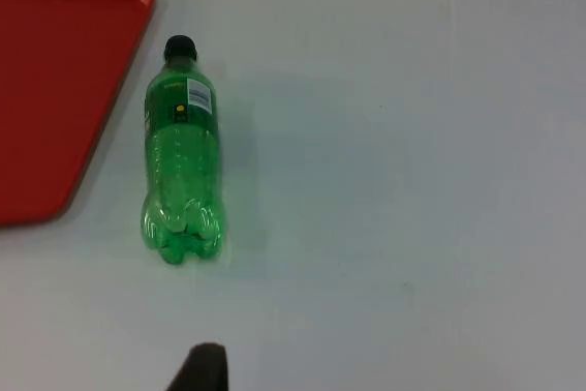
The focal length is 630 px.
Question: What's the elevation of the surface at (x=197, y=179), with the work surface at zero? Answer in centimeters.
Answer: It's 4.4 cm up.

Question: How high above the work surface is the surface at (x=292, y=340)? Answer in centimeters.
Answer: It's 0.0 cm up.

